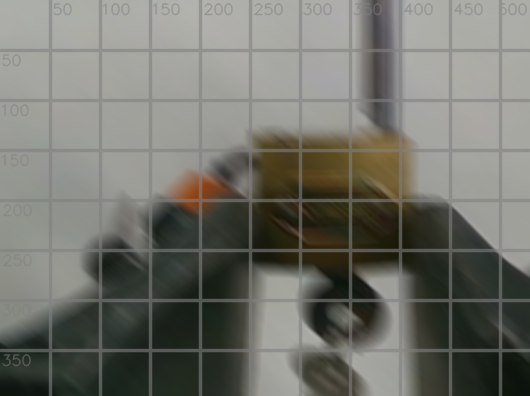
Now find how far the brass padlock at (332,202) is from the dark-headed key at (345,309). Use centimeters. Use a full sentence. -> distance from the dark-headed key at (345,309) to the brass padlock at (332,202) is roughly 2.3 cm
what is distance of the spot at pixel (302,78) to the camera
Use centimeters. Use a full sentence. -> The depth at the spot at pixel (302,78) is 48.9 cm.
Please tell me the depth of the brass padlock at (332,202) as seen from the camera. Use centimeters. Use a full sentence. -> The camera is separated from the brass padlock at (332,202) by 14.1 cm.
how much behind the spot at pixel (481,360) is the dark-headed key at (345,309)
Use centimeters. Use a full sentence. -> Subtracting the depth of the spot at pixel (481,360) from that of the dark-headed key at (345,309) gives 7.6 cm.
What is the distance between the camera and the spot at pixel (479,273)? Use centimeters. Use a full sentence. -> Seen from the camera, the spot at pixel (479,273) lies at a depth of 10.0 cm.
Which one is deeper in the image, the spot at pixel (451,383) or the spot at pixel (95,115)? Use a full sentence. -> Ranking the spot at pixel (95,115) and the spot at pixel (451,383) by depth, the farther comes out as the spot at pixel (95,115).
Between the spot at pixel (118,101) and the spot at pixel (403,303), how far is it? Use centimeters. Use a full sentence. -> The distance from the spot at pixel (403,303) to the spot at pixel (118,101) is 21.4 cm.
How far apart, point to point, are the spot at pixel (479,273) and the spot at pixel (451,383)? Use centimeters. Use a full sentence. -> The distance of the spot at pixel (479,273) from the spot at pixel (451,383) is about 1.5 cm.
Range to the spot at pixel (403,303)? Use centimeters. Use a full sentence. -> The depth at the spot at pixel (403,303) is 39.4 cm.
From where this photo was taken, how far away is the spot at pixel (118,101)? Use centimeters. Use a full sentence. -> The spot at pixel (118,101) lies at roughly 47.2 cm from the camera.
